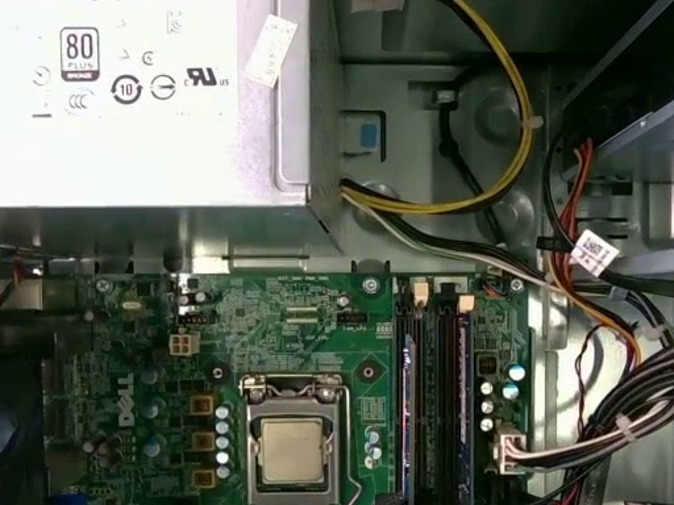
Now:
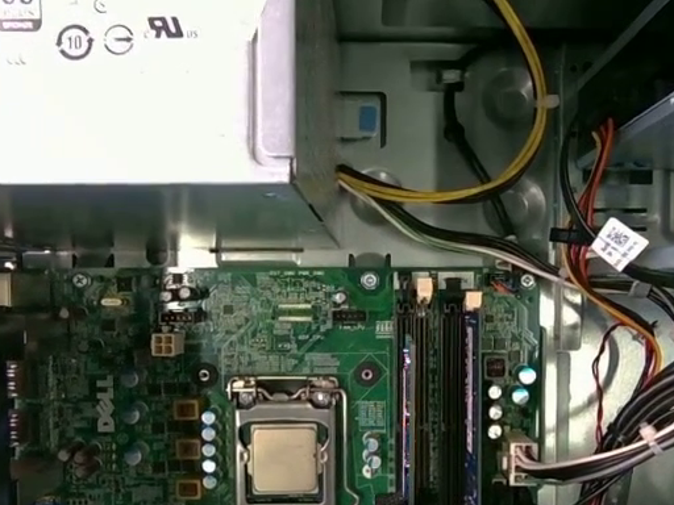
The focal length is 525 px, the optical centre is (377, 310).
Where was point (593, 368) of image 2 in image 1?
[575, 366]
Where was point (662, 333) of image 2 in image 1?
[642, 333]
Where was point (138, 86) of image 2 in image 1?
[179, 124]
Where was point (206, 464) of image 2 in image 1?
[219, 456]
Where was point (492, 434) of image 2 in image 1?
[485, 427]
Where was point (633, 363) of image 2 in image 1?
[617, 361]
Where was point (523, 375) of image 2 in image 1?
[513, 372]
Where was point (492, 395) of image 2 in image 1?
[484, 390]
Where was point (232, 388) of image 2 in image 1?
[243, 385]
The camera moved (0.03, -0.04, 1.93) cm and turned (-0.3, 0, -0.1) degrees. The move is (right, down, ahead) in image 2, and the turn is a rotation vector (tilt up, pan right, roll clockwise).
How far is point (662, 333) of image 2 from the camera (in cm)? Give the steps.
Match in image 1: (642, 333)
Lens distortion: small
With the camera's turn undone = (642, 333) rotated by (0.3, 0, 0.1) degrees = (642, 331)
Disparity in x = 642 - 662 = -20 px
Pixels from centre = 642 - 377 = 265 px
Depth = (focal length * move right - pixels from centre * move ahead) / disparity = (525 * 0.03 - 265 * 1.93) / (-20) = (15.75 - 511.45) / (-20) = -495.7 / (-20) = 24.8 cm
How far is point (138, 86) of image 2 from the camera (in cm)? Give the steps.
Match in image 1: (179, 124)
Lens distortion: small
With the camera's turn undone = (179, 124) rotated by (0.3, 0, 0.1) degrees = (179, 121)
Disparity in x = 179 - 138 = 41 px
Pixels from centre = 179 - 377 = -198 px
Depth = (focal length * move right - pixels from centre * move ahead) / disparity = (525 * 0.03 - (-198) * 1.93) / 41 = (15.75 - (-382.14)) / 41 = 397.89 / 41 = 9.7 cm
